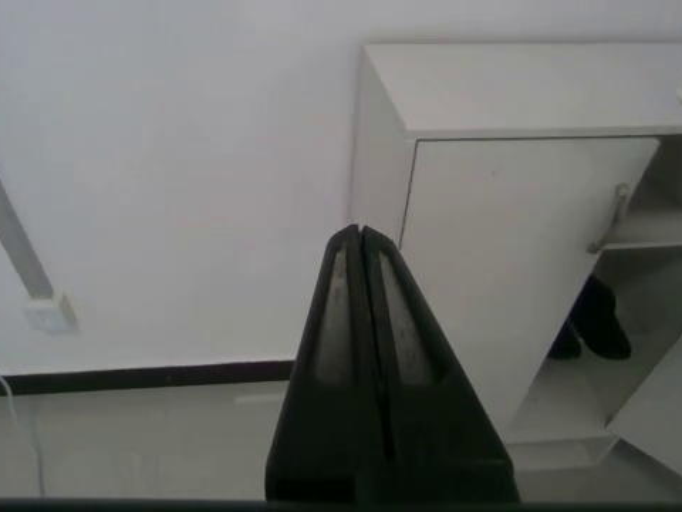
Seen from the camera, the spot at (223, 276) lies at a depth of 83.1 cm.
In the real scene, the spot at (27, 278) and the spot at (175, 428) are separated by 41.5 cm, point to point.
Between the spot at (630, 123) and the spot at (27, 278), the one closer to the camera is the spot at (630, 123).
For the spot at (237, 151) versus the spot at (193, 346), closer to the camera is the spot at (237, 151).
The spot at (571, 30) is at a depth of 64.7 cm.
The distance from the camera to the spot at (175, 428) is 94.3 cm.
